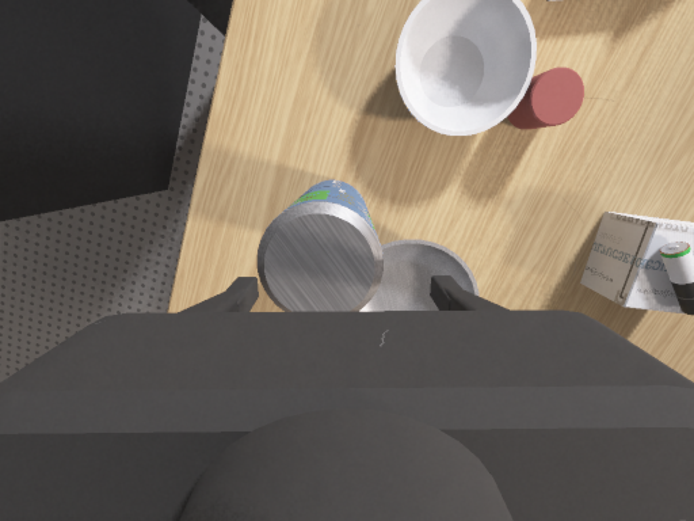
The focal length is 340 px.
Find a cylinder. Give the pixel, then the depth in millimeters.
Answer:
[549,99], 211 millimeters

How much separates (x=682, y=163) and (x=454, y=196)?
169 mm

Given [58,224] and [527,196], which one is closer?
[527,196]

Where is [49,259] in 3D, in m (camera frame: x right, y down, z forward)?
(-0.917, -0.002, 1.059)

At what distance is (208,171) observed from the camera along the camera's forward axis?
25.8cm

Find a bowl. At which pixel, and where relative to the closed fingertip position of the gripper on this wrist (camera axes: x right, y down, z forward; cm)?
(465, 63), offset (8.2, -14.5, 8.7)

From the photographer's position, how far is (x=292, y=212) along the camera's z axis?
5.33 inches

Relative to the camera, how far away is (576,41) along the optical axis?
0.233 metres

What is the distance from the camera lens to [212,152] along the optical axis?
25.5cm

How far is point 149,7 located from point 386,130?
72.3 centimetres

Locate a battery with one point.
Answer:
(681,273)

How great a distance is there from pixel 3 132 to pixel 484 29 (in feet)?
2.034

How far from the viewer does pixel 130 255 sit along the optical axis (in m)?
1.055

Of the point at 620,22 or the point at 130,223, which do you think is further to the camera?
the point at 130,223

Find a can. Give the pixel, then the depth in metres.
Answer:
[321,253], 0.138 metres

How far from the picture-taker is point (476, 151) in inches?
10.00

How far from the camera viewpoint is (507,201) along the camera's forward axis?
0.265 meters

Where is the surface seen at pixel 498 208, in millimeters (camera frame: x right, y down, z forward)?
(117, -40, 266)

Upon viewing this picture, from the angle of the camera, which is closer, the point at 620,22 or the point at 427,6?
the point at 427,6

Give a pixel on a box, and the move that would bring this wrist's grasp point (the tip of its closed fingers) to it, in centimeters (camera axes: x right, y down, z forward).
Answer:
[635,261], offset (19.7, -1.1, 8.7)

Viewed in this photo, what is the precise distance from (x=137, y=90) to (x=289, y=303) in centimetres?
80.7

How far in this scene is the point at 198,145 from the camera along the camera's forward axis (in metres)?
0.962
